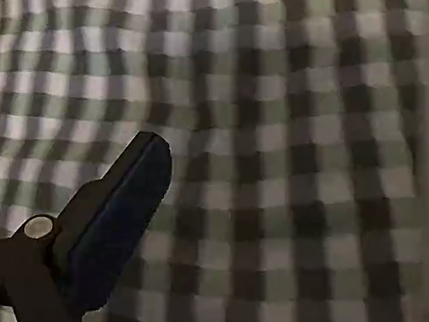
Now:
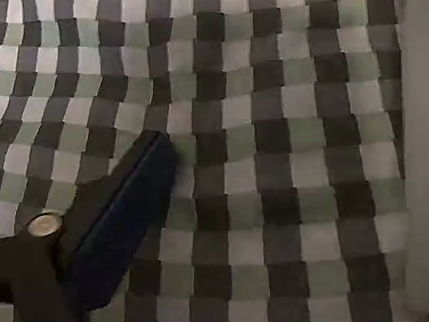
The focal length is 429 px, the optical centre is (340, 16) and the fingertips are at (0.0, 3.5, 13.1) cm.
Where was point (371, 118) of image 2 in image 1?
[391, 144]
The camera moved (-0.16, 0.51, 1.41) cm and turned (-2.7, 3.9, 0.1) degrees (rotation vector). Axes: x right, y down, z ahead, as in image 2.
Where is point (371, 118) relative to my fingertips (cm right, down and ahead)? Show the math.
Match in image 1: (391, 144)
Lens distortion: too large to triangulate
Depth ≈ 10.8 cm
Right of the camera = (x − centre x) × depth ÷ focal length = (371 − 340) × 10.8 ÷ 429 = 0.8 cm
Down from the camera = (y − centre y) × depth ÷ focal length = (118 − 16) × 10.8 ÷ 429 = 2.6 cm
From the fingertips = (right, down, depth) − fingertips = (0.8, 2.6, 10.8) − (0.0, 3.5, 13.1) = (0.8, -0.9, -2.3) cm
Between the fingers? maybe
